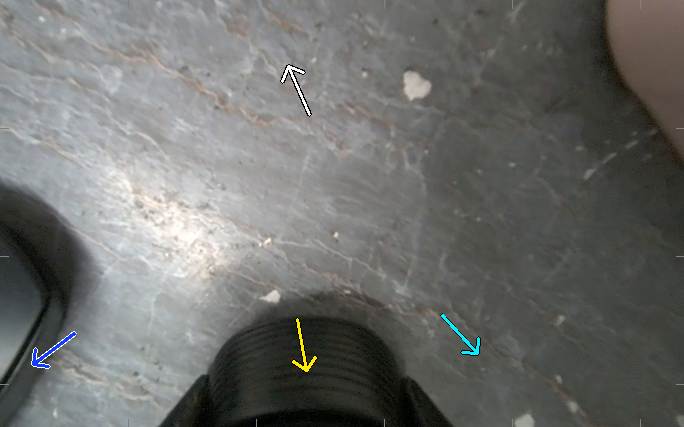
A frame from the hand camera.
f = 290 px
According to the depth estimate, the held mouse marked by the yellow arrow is 2.7 inches from the camera.
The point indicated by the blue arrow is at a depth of 2.7 inches.
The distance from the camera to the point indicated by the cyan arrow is 3.8 inches.
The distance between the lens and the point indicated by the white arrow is 3.1 inches.
